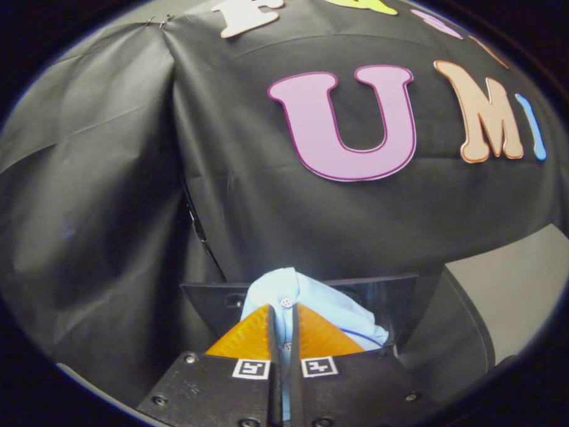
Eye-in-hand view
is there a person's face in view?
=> No, no face visible.
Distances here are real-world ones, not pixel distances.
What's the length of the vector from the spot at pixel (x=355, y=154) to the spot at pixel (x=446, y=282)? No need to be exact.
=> ~33 cm
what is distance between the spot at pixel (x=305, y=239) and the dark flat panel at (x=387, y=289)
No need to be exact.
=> ~30 cm
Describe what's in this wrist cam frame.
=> A gripper with orange pads and black-and-white markers is in front of a light blue buttoned cloth, with black sheeting behind it that has colorful cutout letters on it.
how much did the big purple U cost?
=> Can't tell the price of the U from a photo.
